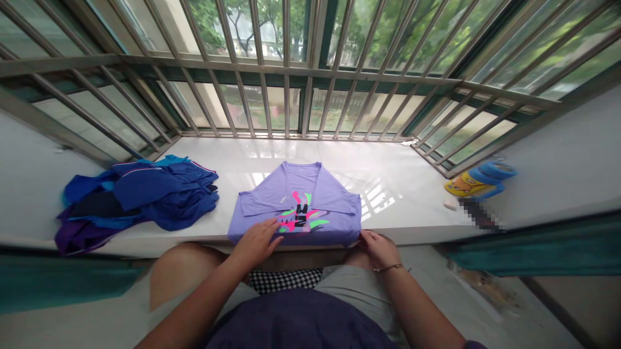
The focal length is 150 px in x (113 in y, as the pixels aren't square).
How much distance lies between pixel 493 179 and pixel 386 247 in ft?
1.78

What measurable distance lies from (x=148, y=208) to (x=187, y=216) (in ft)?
0.35

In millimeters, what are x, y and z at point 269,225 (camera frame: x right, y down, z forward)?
(-113, 229, 465)

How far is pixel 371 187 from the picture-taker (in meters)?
1.48

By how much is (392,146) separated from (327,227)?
0.80 meters

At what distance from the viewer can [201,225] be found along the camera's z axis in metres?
0.49

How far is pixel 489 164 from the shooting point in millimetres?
563

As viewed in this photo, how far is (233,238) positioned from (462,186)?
932 millimetres

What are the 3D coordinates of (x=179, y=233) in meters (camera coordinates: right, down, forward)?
(-0.400, 0.268, 0.476)

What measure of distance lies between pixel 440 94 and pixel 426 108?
104mm

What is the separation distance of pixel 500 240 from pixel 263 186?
124.4 centimetres

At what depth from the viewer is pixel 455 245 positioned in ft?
3.02

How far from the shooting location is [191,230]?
1.574ft

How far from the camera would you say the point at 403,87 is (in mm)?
719

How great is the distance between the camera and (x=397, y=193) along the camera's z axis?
1172 millimetres

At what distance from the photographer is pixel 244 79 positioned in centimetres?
72.0

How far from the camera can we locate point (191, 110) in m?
2.10

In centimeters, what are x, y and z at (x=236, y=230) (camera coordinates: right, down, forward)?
(-22.0, 25.5, 47.9)
